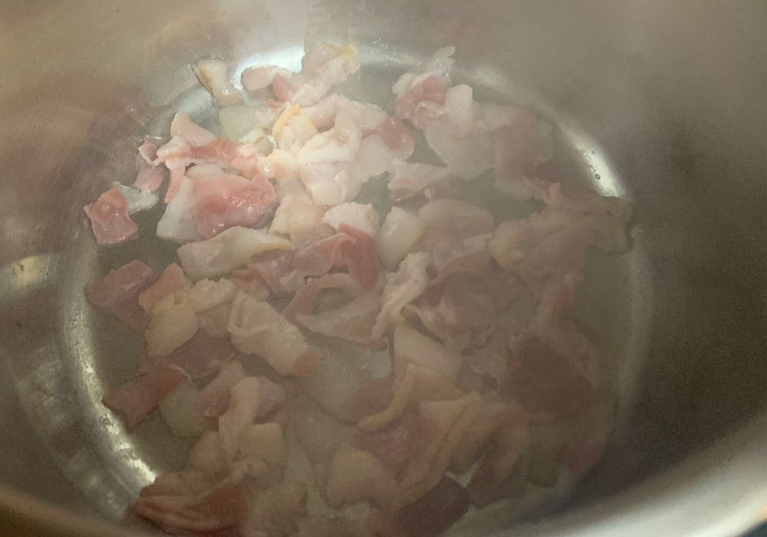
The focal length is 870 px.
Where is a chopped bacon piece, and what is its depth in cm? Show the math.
Pixel: (229, 202)
Opposite edges: (192, 212), (274, 189)
Apparent size = √((274 - 192)² + (212 - 189)²) = 85 px
Actual size ≈ 3.1 cm
Distance from the camera = focal length · actual size / apparent size = 870 · 3.1 / 85 = 31.7 cm
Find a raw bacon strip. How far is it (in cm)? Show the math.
Pixel: (270, 337)
Opposite edges: (232, 306), (312, 370)
Apparent size = √((312 - 232)² + (370 - 306)²) = 102 px
Actual size ≈ 3.5 cm
Distance from the camera = focal length · actual size / apparent size = 870 · 3.5 / 102 = 29.9 cm
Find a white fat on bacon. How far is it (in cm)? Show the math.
Pixel: (227, 252)
Opposite edges: (181, 264), (287, 239)
Apparent size = √((287 - 181)² + (264 - 239)²) = 109 px
Actual size ≈ 3.9 cm
Distance from the camera = focal length · actual size / apparent size = 870 · 3.9 / 109 = 31.1 cm
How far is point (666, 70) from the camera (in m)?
0.323
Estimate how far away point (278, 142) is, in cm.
34.2
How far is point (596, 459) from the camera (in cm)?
28.8
